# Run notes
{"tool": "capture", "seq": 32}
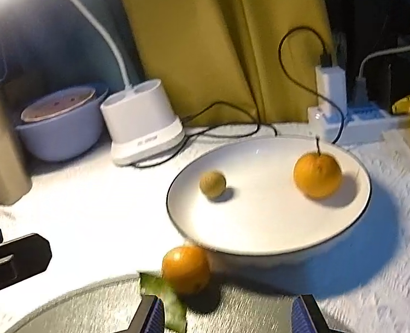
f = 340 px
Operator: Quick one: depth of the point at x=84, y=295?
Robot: 9.7 in
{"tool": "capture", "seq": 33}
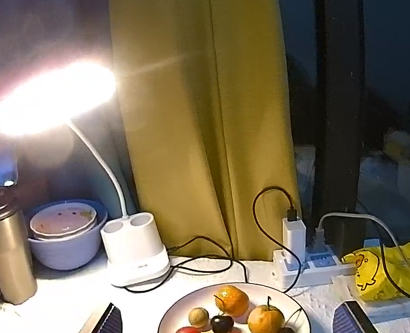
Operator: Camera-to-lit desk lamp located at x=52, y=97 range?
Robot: 13.9 in
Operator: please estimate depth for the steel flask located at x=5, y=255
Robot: 16.2 in
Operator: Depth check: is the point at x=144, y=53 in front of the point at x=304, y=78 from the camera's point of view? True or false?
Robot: True
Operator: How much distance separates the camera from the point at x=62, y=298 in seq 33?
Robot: 18.0 in
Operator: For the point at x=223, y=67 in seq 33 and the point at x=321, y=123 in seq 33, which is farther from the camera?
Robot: The point at x=321, y=123 in seq 33
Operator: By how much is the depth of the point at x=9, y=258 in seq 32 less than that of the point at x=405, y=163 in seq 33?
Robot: 14.8 in
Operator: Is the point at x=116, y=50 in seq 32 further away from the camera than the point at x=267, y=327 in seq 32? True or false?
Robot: True
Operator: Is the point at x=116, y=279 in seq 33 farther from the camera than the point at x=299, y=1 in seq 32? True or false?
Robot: True
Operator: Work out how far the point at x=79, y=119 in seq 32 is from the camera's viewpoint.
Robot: 17.1 in
